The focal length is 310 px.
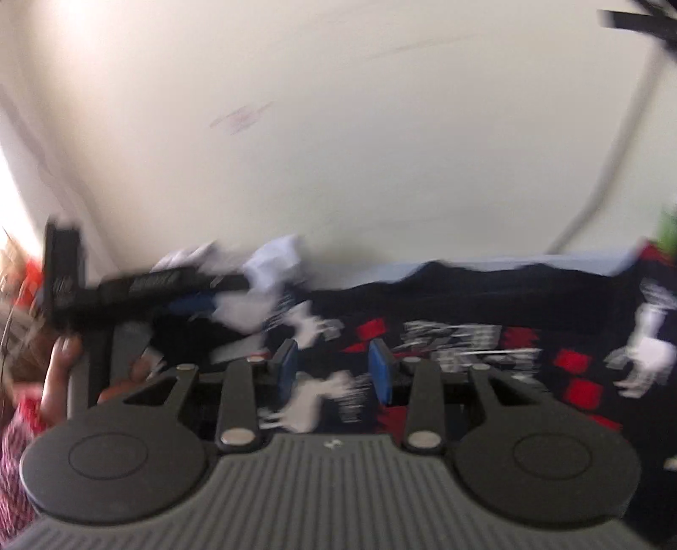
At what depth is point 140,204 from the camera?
46.6cm

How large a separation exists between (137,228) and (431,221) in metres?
0.53

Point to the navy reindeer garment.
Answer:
[486,303]

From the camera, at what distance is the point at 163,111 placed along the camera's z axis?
12.52 inches

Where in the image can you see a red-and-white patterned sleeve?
[17, 443]

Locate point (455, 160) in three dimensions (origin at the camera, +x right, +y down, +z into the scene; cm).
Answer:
(10.7, -11.5, 25.8)

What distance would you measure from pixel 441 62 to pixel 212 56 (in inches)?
9.22

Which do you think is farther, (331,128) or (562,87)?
(331,128)

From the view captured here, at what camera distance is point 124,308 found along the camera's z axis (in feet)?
0.57

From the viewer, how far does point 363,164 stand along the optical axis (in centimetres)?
29.2

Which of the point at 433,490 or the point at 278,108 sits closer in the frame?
the point at 433,490

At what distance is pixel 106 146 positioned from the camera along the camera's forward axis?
1.337ft

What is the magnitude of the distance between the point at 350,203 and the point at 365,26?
0.18 m

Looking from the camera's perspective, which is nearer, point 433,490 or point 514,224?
point 433,490

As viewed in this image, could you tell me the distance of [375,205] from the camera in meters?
0.32

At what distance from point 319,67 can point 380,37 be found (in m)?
0.06

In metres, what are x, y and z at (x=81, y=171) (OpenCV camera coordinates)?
(-0.562, -0.252, 0.478)

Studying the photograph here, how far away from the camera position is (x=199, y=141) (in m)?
0.33

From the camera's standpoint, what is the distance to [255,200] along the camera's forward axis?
1.189 feet
